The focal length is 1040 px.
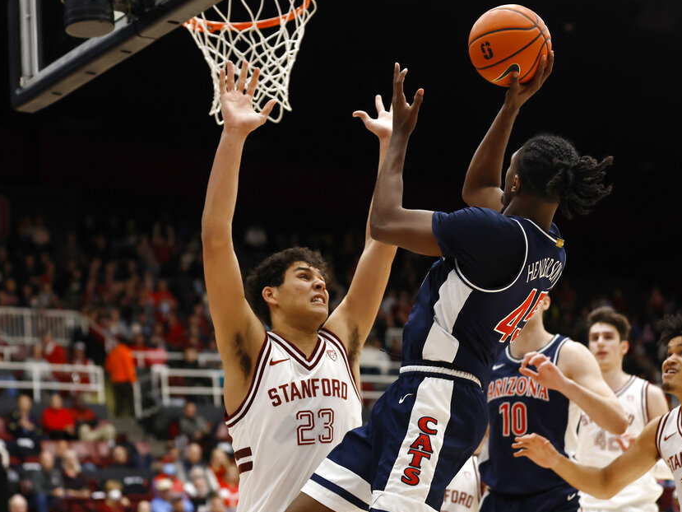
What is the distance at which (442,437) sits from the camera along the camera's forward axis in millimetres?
3530

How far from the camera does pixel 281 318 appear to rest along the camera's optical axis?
14.5ft

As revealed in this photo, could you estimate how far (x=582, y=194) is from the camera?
3.73m

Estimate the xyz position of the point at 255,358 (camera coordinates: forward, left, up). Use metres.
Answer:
(4.22, 0.35, -0.42)

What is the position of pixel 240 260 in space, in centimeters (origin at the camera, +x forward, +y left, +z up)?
(1897, 183, -8)

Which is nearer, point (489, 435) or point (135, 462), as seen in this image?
point (489, 435)

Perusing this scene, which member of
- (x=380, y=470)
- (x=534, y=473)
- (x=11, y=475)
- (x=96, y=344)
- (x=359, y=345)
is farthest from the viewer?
(x=96, y=344)

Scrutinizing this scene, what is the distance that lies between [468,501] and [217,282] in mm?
3045

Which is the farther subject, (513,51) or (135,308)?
(135,308)

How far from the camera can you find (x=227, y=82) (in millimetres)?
4384

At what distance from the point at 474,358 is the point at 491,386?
2160 millimetres

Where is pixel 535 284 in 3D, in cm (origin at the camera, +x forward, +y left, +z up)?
(371, -70, -10)

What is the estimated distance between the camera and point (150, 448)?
13.3 meters

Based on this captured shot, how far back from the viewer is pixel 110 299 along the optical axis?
1690cm

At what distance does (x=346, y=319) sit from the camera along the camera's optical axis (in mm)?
4620

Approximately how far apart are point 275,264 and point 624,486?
2.21 meters

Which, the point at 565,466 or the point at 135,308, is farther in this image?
the point at 135,308

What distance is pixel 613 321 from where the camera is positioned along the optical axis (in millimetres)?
7159

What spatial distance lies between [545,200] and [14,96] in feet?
11.7

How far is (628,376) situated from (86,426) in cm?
749

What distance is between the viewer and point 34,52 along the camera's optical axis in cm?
595

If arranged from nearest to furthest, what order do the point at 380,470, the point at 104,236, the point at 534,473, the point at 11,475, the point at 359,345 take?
the point at 380,470
the point at 359,345
the point at 534,473
the point at 11,475
the point at 104,236

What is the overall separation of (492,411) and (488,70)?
222 centimetres
